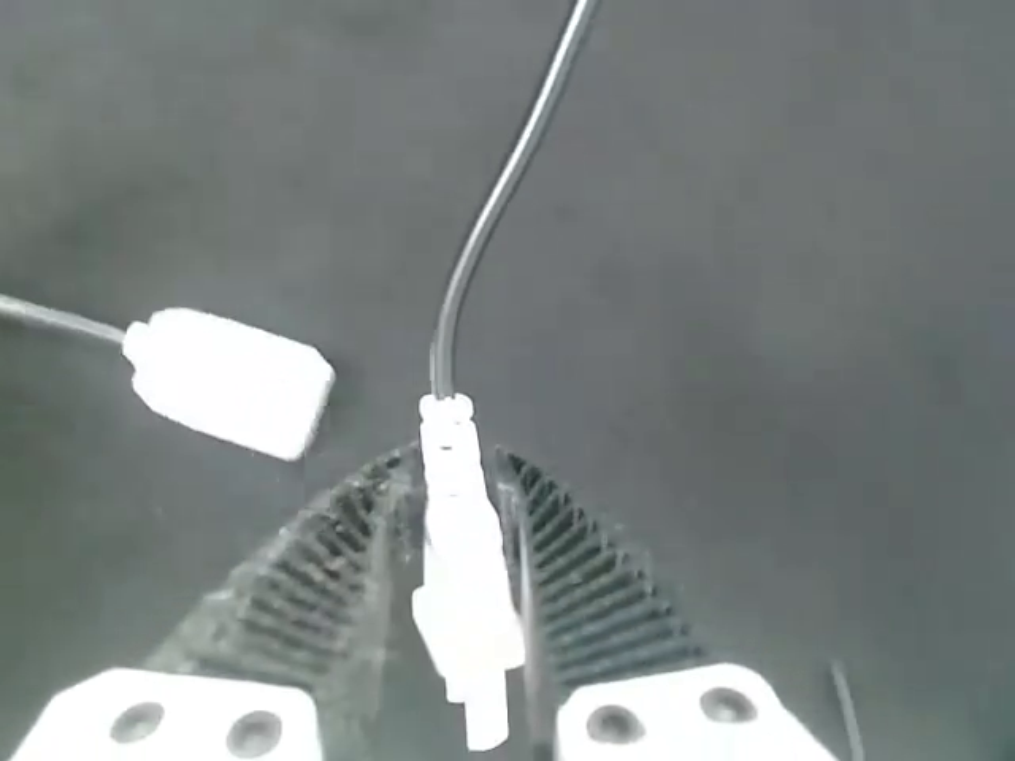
longest side of the white rectangular plastic block seen at (x=230, y=381) ... 6.3 centimeters
farther item, the white rectangular plastic block seen at (x=230, y=381) vs the slim white plastic plug seen at (x=460, y=587) ... the white rectangular plastic block
real distance the slim white plastic plug seen at (x=460, y=587) to the white rectangular plastic block seen at (x=230, y=381) ... 13.5 centimeters
the white rectangular plastic block seen at (x=230, y=381) width ... 3.7 centimeters
